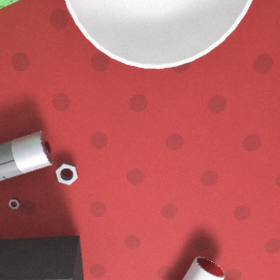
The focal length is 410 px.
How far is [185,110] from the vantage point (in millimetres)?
388

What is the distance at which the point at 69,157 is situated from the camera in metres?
0.391

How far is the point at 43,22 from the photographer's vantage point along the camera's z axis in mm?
360

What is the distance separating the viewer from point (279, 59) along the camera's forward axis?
1.254 ft

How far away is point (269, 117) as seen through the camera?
0.394m

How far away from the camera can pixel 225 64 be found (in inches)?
14.96

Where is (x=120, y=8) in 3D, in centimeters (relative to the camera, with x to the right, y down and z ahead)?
(-1.8, -11.1, 35.9)

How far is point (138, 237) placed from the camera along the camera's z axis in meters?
0.416

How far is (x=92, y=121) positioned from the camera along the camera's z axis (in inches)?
15.12

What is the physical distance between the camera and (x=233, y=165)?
40.4cm
